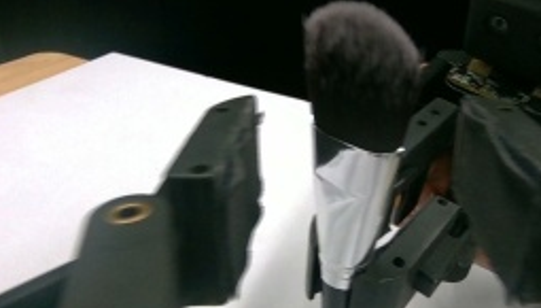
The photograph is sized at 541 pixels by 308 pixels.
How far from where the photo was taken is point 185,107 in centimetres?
48.1

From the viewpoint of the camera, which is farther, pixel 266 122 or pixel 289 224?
pixel 266 122

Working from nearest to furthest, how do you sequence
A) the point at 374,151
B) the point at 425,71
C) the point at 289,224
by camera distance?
the point at 374,151 → the point at 425,71 → the point at 289,224

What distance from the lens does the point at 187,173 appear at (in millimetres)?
79

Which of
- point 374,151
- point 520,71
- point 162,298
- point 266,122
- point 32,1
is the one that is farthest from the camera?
point 32,1

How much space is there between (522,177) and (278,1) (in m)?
0.920

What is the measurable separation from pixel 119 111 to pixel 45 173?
0.113 m

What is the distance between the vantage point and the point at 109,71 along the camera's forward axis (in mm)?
538

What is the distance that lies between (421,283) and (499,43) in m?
0.100

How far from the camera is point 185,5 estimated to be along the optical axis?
3.524 ft

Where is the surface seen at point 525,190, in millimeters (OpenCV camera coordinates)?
(43, 6, 73)

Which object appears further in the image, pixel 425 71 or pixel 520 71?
pixel 425 71

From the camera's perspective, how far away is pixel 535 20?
5.98 inches

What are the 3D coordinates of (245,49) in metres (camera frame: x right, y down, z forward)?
(-0.053, -0.228, 1.024)

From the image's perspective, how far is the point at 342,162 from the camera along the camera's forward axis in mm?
87

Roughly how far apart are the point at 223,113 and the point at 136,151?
31.4 centimetres

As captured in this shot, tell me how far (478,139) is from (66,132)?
15.40 inches

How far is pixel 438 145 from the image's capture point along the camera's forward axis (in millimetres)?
173

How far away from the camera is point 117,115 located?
1.476ft

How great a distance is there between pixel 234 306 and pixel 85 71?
14.44 inches

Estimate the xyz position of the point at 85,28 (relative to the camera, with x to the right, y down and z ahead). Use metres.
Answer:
(-0.482, -0.331, 1.277)

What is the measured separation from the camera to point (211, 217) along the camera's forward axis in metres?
0.080

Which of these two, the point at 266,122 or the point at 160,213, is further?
the point at 266,122
